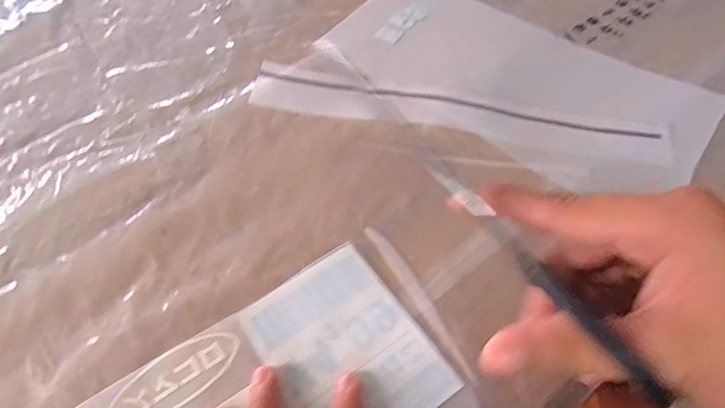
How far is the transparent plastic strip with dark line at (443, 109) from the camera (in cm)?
33.1
